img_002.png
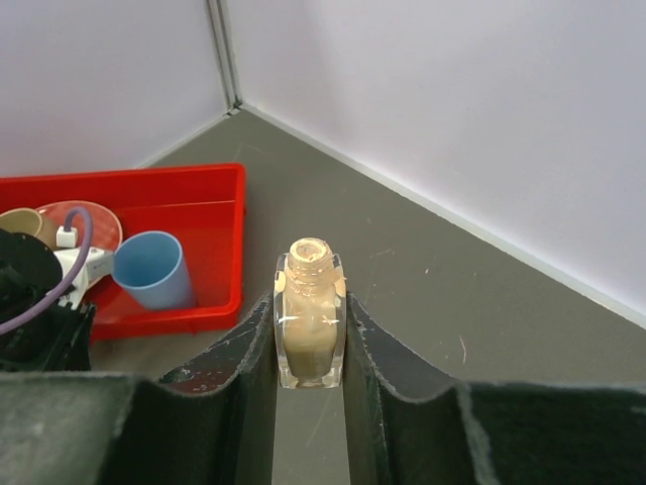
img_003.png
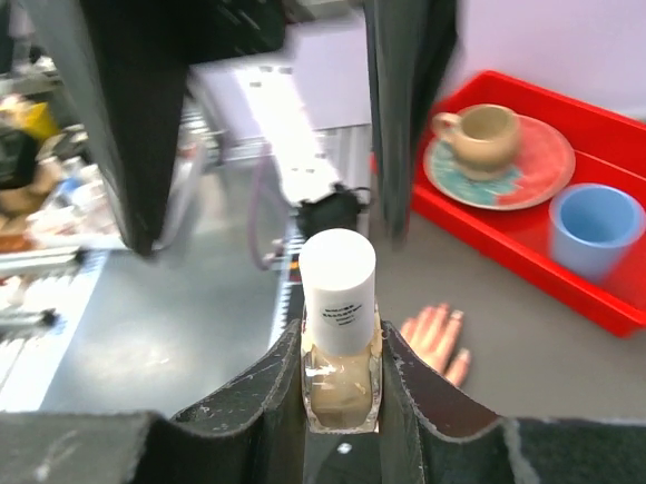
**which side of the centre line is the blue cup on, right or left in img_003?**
Right.

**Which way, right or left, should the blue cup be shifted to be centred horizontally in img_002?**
Right.

